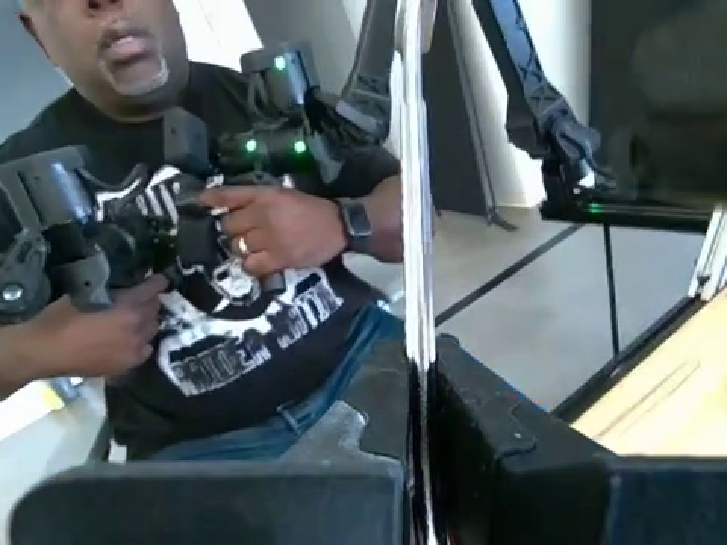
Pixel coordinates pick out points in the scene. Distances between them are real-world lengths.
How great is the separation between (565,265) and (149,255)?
179.6cm

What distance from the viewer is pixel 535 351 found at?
1573 mm

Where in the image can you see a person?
(212,273)

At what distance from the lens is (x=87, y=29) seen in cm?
60.8

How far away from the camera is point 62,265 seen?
45.8 cm

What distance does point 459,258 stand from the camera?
2.484 metres

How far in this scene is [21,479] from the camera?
2.280 m

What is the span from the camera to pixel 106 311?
1.628 feet

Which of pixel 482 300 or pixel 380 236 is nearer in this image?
pixel 380 236

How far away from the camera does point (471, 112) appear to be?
2695 mm

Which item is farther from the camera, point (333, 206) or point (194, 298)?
point (194, 298)

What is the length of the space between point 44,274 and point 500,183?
2652 millimetres

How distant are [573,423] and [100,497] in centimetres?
37.1

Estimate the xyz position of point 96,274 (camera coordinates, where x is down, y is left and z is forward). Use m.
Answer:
(0.002, 0.253, 0.466)

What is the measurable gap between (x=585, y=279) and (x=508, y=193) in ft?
3.507

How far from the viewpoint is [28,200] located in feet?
1.390

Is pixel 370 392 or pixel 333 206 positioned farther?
pixel 333 206

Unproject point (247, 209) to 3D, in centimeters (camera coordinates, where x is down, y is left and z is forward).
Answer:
(-6.2, 11.4, 48.8)
